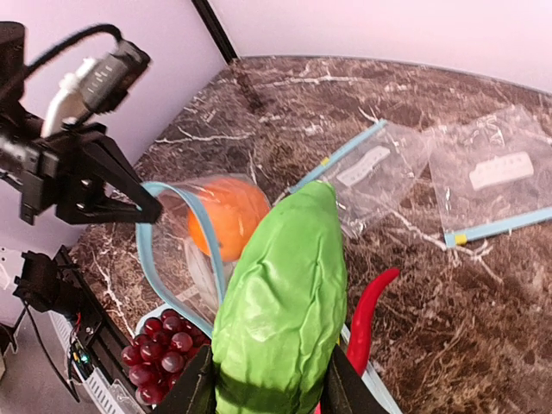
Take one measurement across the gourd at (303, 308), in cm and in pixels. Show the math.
True size ≈ 3.4 cm
Endpoints: (228, 284), (344, 321)
Apparent size = √((344 - 228)² + (321 - 284)²) = 122 px
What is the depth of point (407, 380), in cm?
24.6
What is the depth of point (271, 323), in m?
0.071
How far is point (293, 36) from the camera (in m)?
0.658
